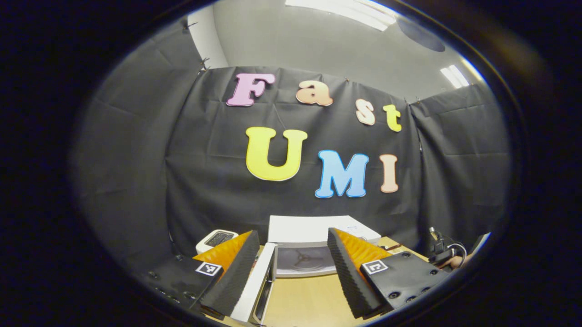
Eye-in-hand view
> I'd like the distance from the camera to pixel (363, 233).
Around 18.9 inches
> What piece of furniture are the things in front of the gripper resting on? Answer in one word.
Table
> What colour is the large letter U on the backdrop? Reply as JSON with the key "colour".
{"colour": "yellow"}
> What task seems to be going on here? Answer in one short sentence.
An open two-fingered gripper seems to be reaching towards a white box-like object.
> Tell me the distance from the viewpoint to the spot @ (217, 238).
Around 19.6 inches
